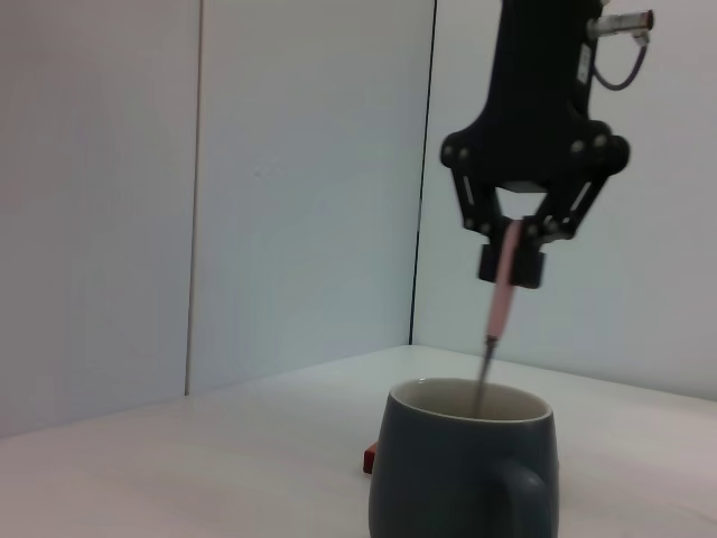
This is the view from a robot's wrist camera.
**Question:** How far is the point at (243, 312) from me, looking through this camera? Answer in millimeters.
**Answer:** The point at (243, 312) sits about 679mm away.

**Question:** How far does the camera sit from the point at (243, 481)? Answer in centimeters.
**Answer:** That's 44.4cm.

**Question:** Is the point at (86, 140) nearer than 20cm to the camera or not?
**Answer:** no

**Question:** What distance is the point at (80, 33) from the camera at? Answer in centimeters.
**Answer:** About 50.8cm from the camera.

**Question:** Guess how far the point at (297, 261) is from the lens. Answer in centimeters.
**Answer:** The depth is 73.9cm.

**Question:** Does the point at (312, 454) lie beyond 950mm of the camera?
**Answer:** no

